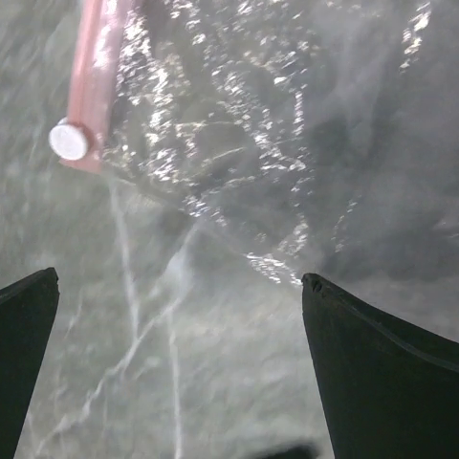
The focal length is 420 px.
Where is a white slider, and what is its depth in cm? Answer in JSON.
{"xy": [69, 141], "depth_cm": 17.8}
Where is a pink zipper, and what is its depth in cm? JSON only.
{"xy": [96, 67], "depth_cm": 16.6}
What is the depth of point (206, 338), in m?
0.188
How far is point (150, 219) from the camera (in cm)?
17.9
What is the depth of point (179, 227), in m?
0.175
